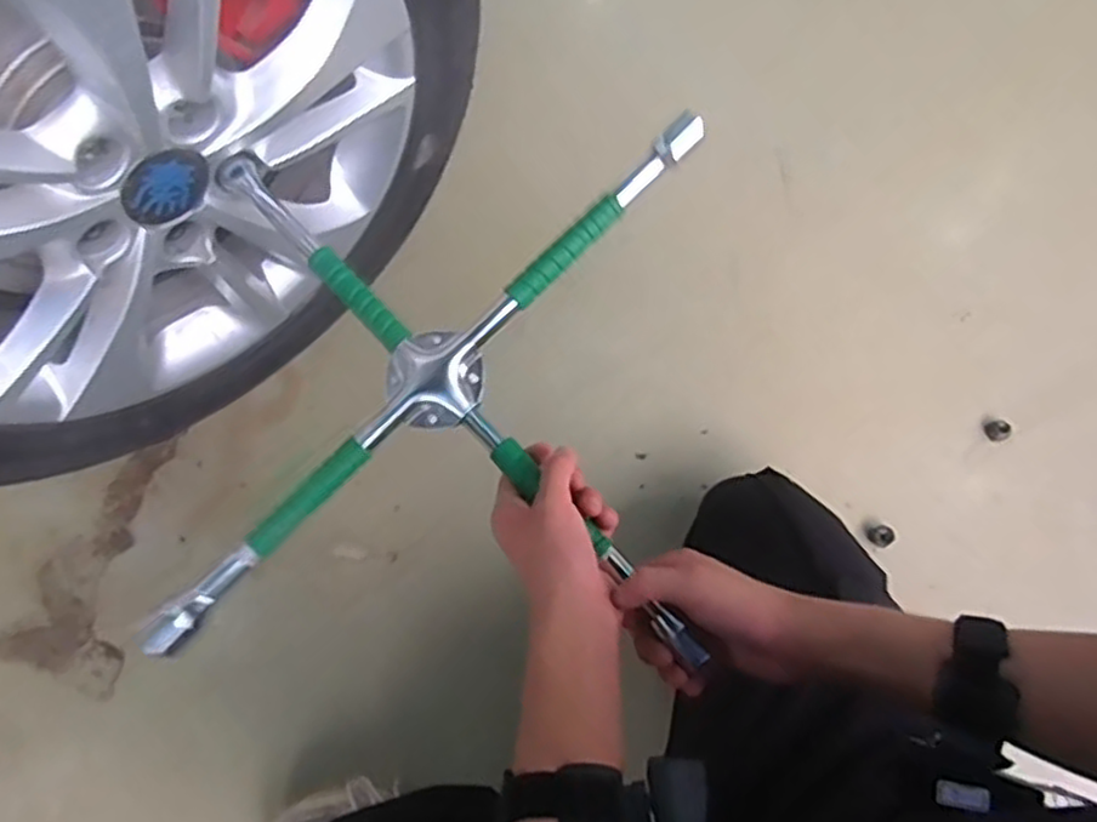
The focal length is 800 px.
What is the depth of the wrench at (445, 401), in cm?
52.5
